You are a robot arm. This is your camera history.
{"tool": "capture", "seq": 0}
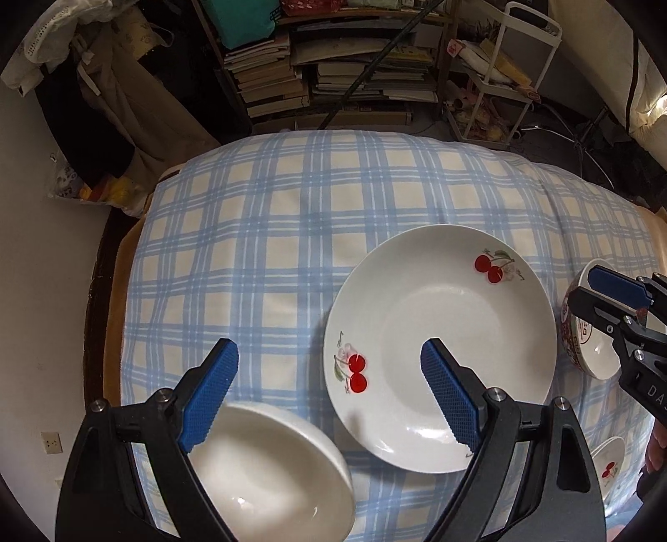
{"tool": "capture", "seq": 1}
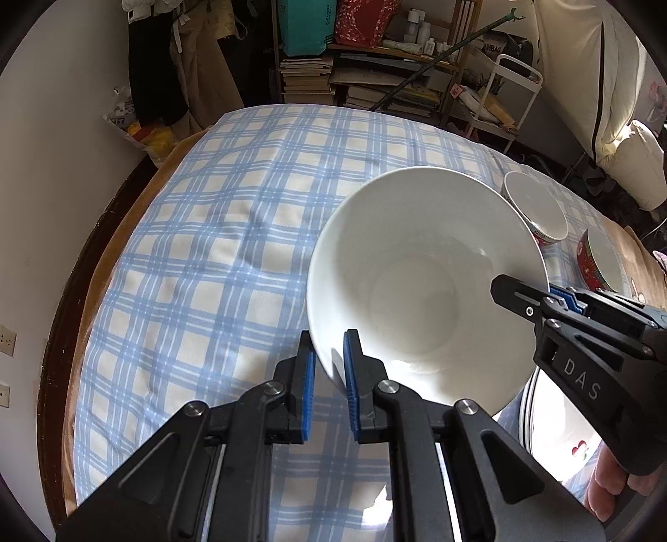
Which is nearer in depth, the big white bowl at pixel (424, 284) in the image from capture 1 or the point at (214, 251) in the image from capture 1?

big white bowl at pixel (424, 284) in the image from capture 1

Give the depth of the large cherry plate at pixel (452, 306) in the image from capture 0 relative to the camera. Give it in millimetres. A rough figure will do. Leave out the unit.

191

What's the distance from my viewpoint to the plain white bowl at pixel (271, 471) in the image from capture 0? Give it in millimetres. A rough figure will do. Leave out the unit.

160

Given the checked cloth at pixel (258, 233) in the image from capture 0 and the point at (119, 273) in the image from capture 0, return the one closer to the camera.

checked cloth at pixel (258, 233) in the image from capture 0

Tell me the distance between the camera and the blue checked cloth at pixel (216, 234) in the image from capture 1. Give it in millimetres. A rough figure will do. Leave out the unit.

250

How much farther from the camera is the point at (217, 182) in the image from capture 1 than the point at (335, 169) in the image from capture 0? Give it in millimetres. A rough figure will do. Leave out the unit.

55

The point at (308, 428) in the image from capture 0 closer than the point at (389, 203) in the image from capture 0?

Yes.

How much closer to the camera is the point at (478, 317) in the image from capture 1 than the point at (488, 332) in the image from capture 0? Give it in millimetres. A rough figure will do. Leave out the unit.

28

